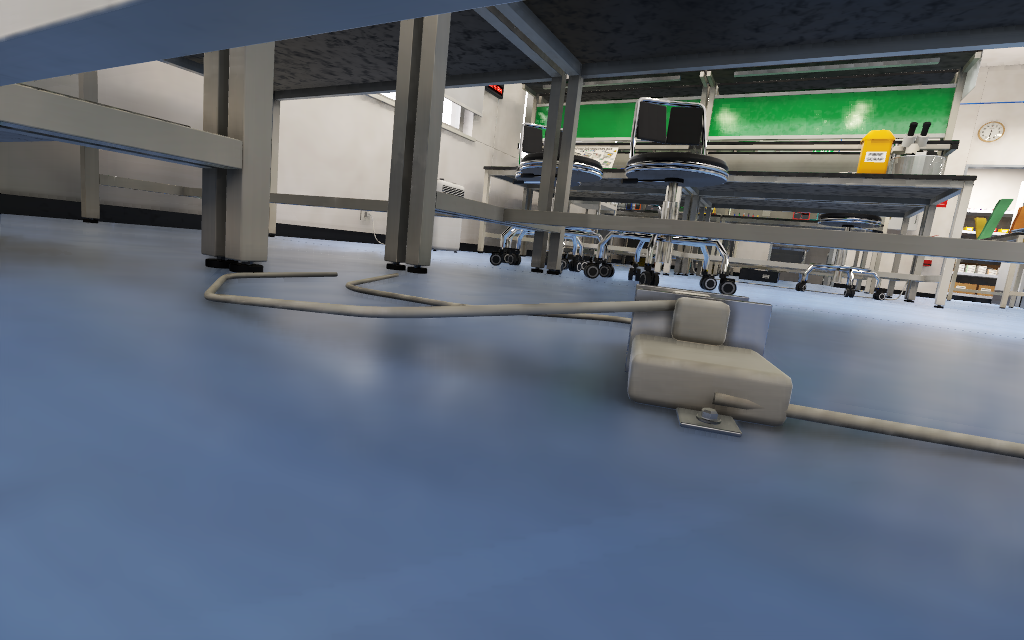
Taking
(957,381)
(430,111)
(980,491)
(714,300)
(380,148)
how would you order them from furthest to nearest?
(380,148) → (430,111) → (957,381) → (714,300) → (980,491)

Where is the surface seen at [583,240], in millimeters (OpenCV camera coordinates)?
(955, -1062, 6515)

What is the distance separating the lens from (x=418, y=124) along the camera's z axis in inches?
42.07

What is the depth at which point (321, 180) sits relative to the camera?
3.065 metres

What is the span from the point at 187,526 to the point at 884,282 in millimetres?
10345

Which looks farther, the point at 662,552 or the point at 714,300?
the point at 714,300

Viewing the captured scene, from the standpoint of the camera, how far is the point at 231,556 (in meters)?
0.119

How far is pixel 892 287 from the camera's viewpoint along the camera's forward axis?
419.0 cm

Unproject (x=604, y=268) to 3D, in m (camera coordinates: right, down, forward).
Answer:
(0.381, -0.212, 2.009)

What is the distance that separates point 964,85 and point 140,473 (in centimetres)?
472.5

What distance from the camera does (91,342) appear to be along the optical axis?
286mm

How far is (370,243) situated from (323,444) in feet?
11.457

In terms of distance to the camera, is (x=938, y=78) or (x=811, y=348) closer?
(x=811, y=348)

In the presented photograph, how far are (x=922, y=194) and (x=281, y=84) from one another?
13.031ft

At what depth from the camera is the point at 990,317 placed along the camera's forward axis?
224.5 cm

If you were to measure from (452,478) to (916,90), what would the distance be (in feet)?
15.103

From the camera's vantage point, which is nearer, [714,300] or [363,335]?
[714,300]

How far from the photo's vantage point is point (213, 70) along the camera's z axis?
716 millimetres

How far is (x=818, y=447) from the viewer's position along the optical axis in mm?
242

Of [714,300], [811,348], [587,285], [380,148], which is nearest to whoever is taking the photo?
[714,300]

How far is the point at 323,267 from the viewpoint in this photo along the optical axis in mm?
993

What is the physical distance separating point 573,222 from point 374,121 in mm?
2602

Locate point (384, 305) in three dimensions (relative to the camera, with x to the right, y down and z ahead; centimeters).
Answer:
(-14.6, -1.7, 56.0)
